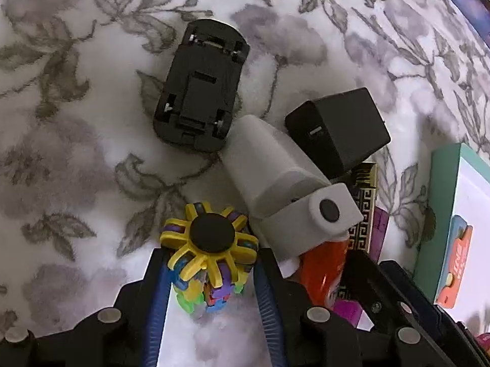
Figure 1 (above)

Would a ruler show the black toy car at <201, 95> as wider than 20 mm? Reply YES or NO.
YES.

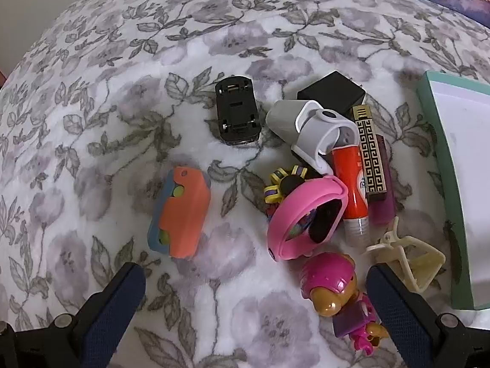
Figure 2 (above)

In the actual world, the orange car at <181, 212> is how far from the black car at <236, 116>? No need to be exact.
88 mm.

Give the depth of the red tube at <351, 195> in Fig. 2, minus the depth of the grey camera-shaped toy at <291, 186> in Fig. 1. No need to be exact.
49 mm.

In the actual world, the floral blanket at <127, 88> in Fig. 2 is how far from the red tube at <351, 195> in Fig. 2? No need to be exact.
266 mm.

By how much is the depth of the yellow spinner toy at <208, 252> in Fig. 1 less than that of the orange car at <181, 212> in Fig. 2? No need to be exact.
78 mm.

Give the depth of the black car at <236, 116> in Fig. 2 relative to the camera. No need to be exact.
206 mm.

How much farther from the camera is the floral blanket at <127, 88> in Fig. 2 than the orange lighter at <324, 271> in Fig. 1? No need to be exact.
139 mm.

